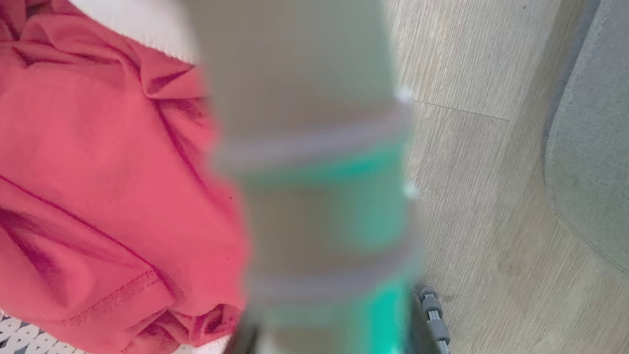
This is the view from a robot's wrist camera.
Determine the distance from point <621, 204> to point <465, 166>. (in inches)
roughly 8.7 inches
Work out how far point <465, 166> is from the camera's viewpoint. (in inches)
16.3 inches.
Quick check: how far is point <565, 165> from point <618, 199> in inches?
Straight line: 2.1 inches.
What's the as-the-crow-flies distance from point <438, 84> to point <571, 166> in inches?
My estimate is 7.3 inches.
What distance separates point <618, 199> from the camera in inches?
The camera is 7.8 inches from point <618, 199>.
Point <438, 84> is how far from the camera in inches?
15.5 inches, roughly.
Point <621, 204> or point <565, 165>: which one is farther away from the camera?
Point <565, 165>, by depth.
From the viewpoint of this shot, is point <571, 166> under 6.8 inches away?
nope
